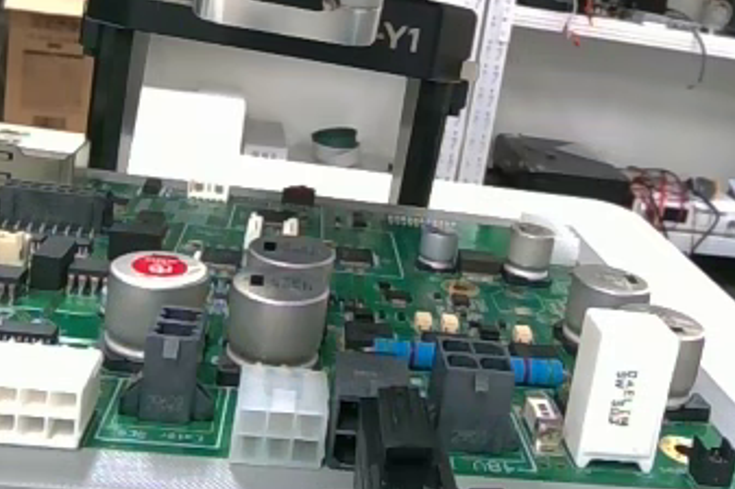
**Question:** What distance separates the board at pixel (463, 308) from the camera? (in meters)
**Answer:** 0.217 meters

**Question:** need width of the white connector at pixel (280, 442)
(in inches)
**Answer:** 0.6 inches

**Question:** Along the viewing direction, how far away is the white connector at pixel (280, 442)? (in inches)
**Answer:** 5.4 inches

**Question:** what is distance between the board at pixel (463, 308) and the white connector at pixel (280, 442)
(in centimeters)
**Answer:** 8.5 centimeters

